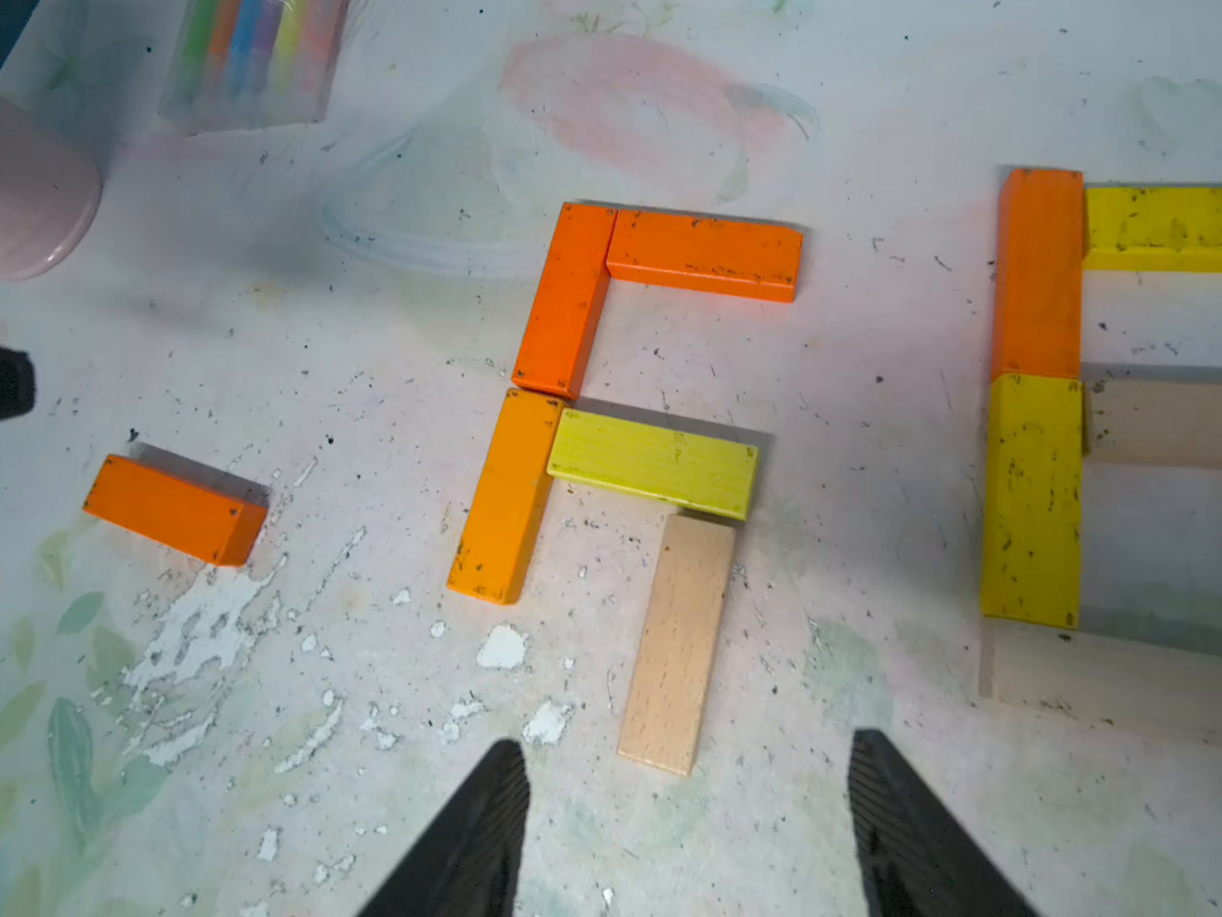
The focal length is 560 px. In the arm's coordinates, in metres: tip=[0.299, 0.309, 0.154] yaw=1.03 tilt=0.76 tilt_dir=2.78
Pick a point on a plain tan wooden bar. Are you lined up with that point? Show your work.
Plain tan wooden bar: at (676, 642)
Going straight down, the gripper lands at: (734, 672)
Gap right in the picture ≈ -0.022 m
Gap up in the picture ≈ 0.011 m
Picture right, in the arm's axes = (cos(yaw), sin(yaw)) = (cos(1.03), sin(1.03)) = (0.515, 0.857)
Picture up, in the arm's axes = (-sin(yaw), cos(yaw)) = (-0.857, 0.515)
Move = gap right × picture right + gap up × picture up = -0.022 × (0.515, 0.857) + 0.011 × (-0.857, 0.515) = (-0.021, -0.013) m
Goal = tip + move = (0.299, 0.309) + (-0.021, -0.013) = (0.278, 0.296) m
Length of the move = √((-0.021)² + (-0.013)²) = 0.025 m
Lined up (within 0.02 m)? 0.025 ≥ 0.02, so no
